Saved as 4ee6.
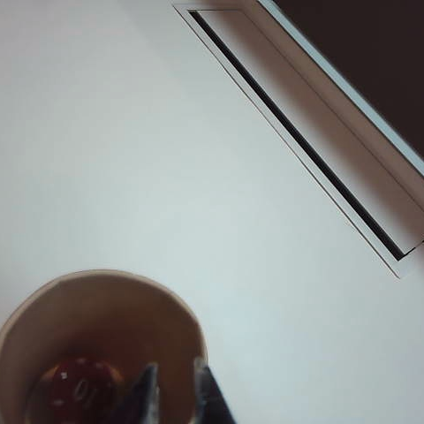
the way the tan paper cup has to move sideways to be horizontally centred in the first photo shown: right.
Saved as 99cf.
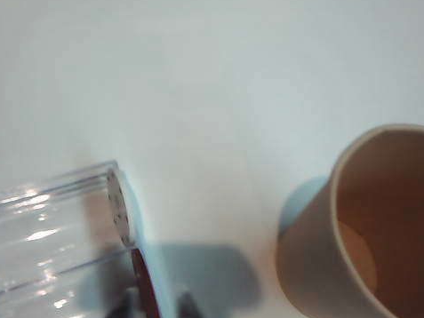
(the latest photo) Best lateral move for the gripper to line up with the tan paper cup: right.
